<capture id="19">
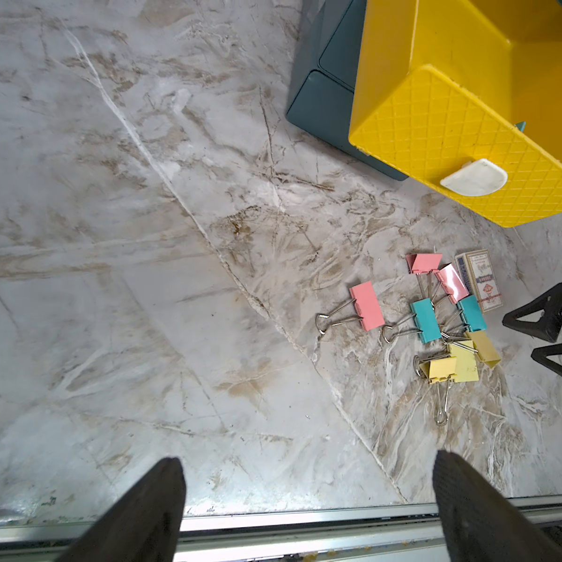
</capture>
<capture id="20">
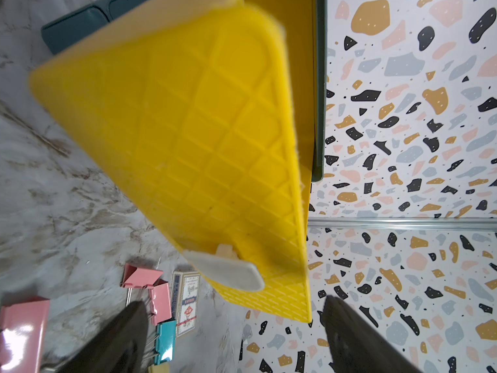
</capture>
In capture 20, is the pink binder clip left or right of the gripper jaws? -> left
